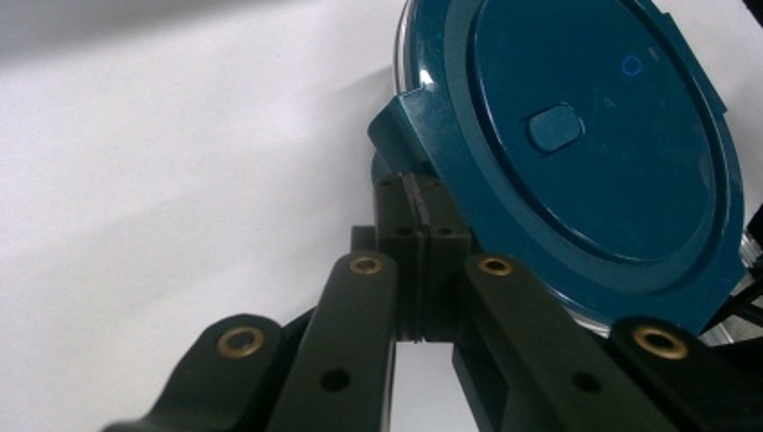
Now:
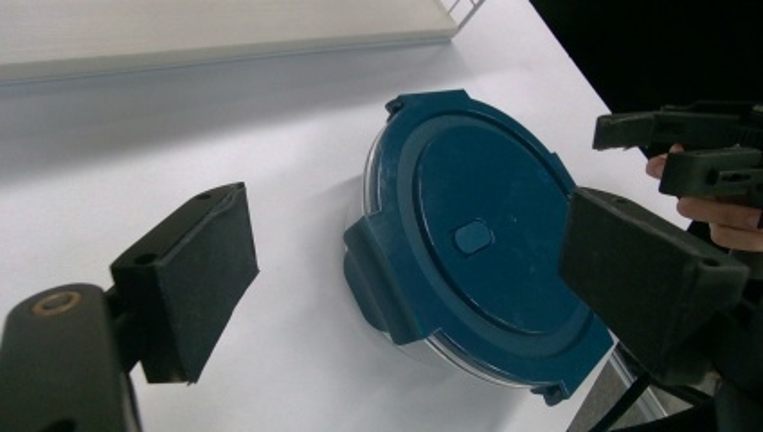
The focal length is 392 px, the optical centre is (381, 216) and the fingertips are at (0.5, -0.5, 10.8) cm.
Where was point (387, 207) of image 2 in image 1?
[430, 84]
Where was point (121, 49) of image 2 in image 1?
out of view
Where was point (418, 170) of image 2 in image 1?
[474, 29]
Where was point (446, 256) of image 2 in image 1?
[517, 155]
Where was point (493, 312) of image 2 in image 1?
[583, 232]
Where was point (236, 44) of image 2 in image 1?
out of view
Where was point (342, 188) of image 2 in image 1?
[373, 80]
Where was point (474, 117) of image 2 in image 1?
out of view
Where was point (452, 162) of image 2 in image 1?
[523, 22]
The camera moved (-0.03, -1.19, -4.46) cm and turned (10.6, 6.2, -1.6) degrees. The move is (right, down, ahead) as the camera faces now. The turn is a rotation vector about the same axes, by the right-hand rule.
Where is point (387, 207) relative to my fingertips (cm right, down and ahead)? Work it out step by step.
Same point in image 1: (430, 84)
Lens distortion: small
With the camera's turn undone = (430, 84) rotated by (-10.6, -6.2, 1.6) degrees = (389, 162)
Disparity in y = 162 − 207 = -45 px
Pixels from centre = 162 − 216 = -54 px
Depth = (focal length × move down − pixels from centre × move ahead) ÷ disparity = (392 × (-1.19) − (-54) × (-4.46)) ÷ (-45) = (-466.48 − 240.84) ÷ (-45) = -707.32 ÷ (-45) = 15.7 cm
Right of the camera = (x − centre x) × depth ÷ focal length = (387 − 381) × 15.7 ÷ 392 = 0.2 cm
Down from the camera = (y − centre y) × depth ÷ focal length = (207 − 216) × 15.7 ÷ 392 = -0.4 cm
Offset = (right, down, depth) − fingertips = (0.2, -0.4, 15.7) − (0.5, -0.5, 10.8) = (-0.3, 0.1, 4.9) cm
Would closing now pinch that exact spot? no
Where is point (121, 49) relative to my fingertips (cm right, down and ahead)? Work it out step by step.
Same point in image 1: out of view, so can't triangulate
Estimated depth ≈ 18.5 cm
Right of the camera ≈ -12.4 cm
Down from the camera ≈ -8.0 cm
Offset = (right, down, depth) − fingertips = (-12.4, -8.0, 18.5) − (0.5, -0.5, 10.8) = (-12.9, -7.5, 7.7) cm
Would closing now pinch that exact spot? no
